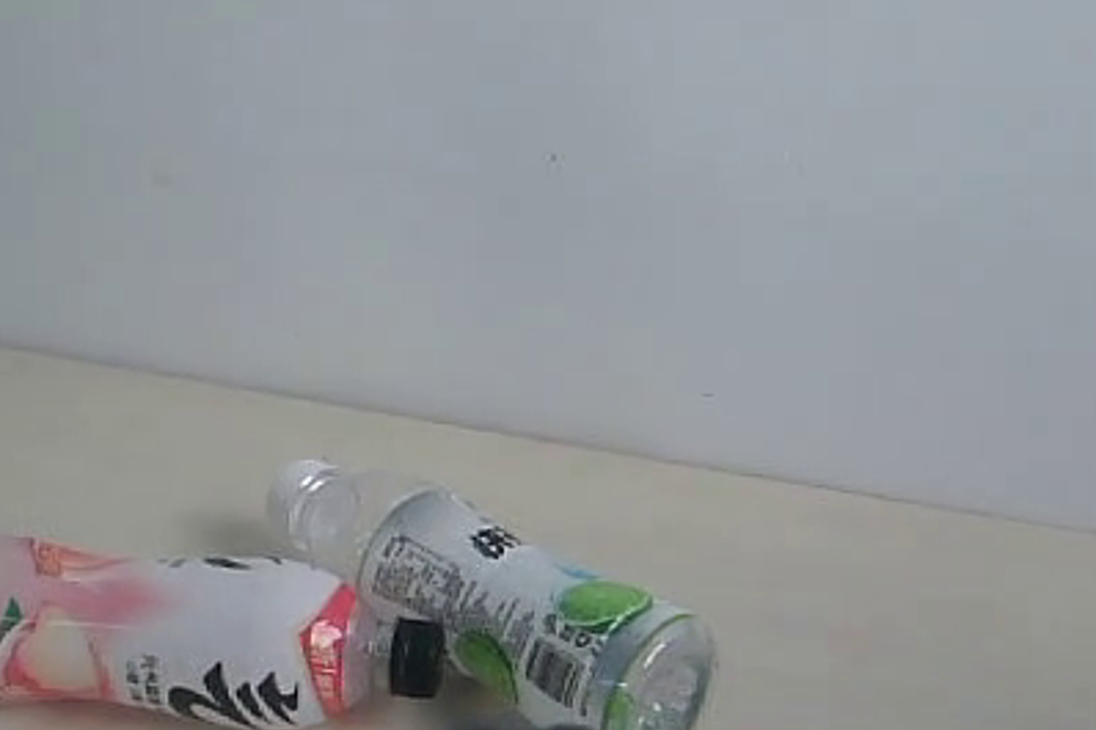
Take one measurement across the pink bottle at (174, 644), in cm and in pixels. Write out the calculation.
Actual size ≈ 5.8 cm
Opposite edges: (168, 712), (182, 561)
Size in the image = √((182 − 168)² + (712 − 561)²) = 152 px
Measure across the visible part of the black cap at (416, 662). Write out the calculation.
Actual size ≈ 2.9 cm
Opposite edges: (413, 694), (421, 620)
Size in the image = √((421 − 413)² + (694 − 620)²) = 74 px
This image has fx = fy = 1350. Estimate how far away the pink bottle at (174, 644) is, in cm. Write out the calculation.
Depth = focal length × actual size / size in the image = 1350 × 5.8 / 152 = 51.5 cm
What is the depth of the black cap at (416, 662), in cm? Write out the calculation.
Depth = focal length × actual size / size in the image = 1350 × 2.9 / 74 = 52.9 cm
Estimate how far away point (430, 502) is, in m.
0.579
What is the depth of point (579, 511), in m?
0.714
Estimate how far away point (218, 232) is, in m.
0.784
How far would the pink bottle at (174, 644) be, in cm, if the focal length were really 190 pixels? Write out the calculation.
Depth = focal length × actual size / size in the image = 190 × 5.8 / 152 = 7.2 cm
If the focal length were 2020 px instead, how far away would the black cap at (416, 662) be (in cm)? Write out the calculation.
Depth = focal length × actual size / size in the image = 2020 × 2.9 / 74 = 79.2 cm
